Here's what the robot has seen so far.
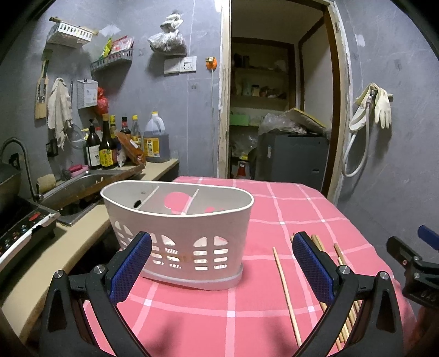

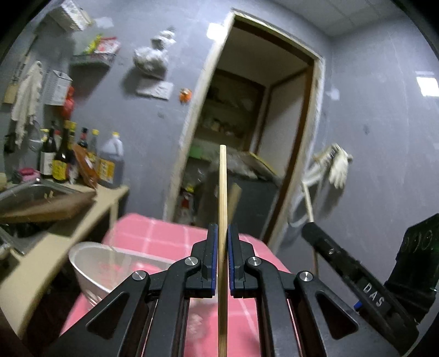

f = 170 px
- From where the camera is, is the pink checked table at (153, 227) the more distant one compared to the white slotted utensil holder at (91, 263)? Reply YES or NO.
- YES
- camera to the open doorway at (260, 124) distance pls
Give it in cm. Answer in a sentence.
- It's roughly 200.1 cm from the lens.
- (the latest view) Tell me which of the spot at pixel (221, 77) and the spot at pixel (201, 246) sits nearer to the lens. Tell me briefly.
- Going with the spot at pixel (201, 246).
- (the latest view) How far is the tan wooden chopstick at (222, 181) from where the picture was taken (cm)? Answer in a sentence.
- It's roughly 15.2 cm from the lens.
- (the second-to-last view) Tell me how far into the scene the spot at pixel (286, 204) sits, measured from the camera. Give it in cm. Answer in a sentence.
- I'd estimate 40.5 cm.
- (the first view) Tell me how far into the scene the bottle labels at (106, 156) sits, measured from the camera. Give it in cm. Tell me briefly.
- Somewhere near 65.7 cm.
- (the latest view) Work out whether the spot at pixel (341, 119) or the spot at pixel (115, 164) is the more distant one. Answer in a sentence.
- The spot at pixel (341, 119) sits farther back.
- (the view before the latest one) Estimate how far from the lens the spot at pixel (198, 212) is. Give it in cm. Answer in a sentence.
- It's roughly 21.7 cm from the lens.
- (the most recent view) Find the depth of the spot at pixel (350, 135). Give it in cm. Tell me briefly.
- 73.2 cm from the camera.
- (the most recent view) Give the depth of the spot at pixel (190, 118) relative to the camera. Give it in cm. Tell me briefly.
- Approximately 76.7 cm.
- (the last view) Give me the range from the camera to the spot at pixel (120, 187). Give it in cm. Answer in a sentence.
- It's 71.2 cm away.
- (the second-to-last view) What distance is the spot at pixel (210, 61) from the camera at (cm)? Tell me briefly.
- About 65.2 cm from the camera.
